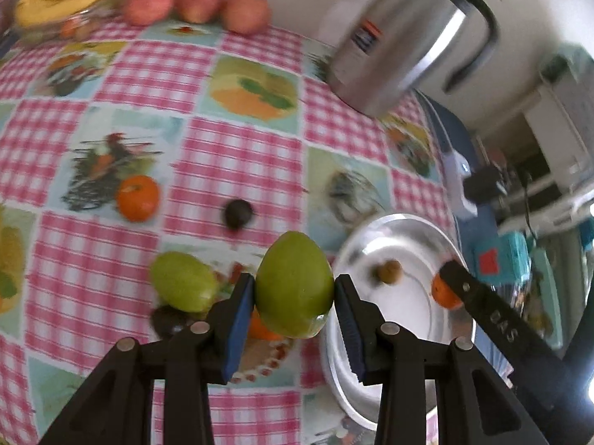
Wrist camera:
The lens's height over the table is 20.5 centimeters.
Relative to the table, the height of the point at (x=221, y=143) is 0.0 centimeters.
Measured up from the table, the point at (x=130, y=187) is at 2.9 centimeters.
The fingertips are 8.0 centimeters off the table.
